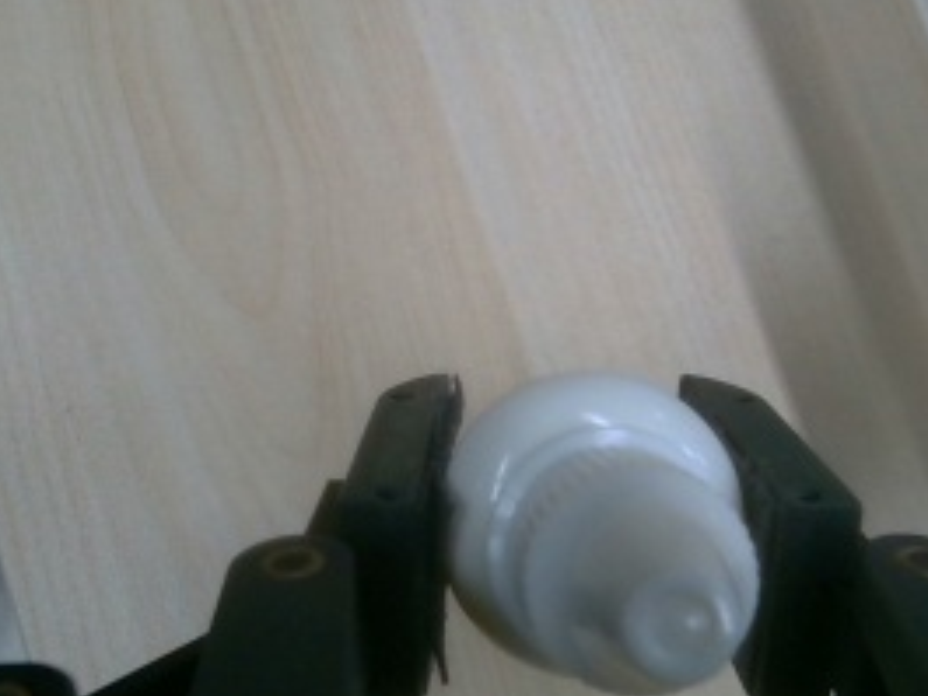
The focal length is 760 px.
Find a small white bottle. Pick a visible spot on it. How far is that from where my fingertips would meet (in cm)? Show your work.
Where the fingertips would meet: pixel (552, 428), depth ≈ 11.2 cm
Small white bottle: pixel (600, 543), depth ≈ 6.8 cm
Forward = object depth - fingertip depth = 6.8 - 11.2 = -4.4 cm
Right of the fingertips ≈ 0.1 cm
Down from the fingertips ≈ 0.8 cm
Distance = sqrt(forward^2 + right^2 + down^2) = sqrt((-4.4)^2 + 0.1^2 + 0.8^2) = 4.5 cm
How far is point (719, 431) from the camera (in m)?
0.093
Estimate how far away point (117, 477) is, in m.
0.151
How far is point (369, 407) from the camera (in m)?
0.153
